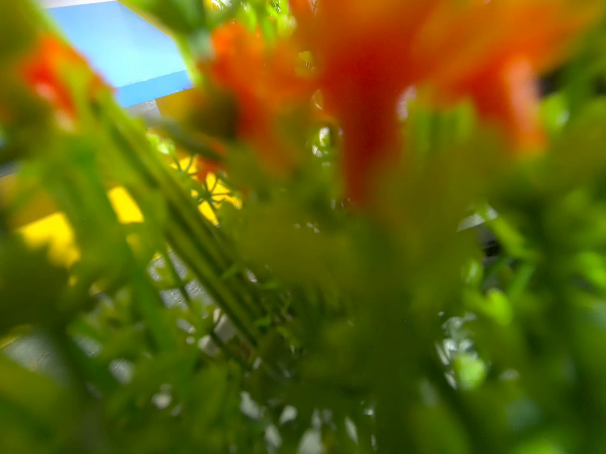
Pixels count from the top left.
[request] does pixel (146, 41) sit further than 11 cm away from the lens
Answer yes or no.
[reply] yes
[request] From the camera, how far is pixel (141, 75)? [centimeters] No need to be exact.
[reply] approximately 17 cm
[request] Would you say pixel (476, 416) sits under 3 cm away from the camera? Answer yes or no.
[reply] no
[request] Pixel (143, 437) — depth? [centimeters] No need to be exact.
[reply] approximately 6 cm
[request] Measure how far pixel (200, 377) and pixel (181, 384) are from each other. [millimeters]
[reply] approximately 12 mm
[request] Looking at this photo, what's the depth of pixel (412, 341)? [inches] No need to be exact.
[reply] approximately 2 in
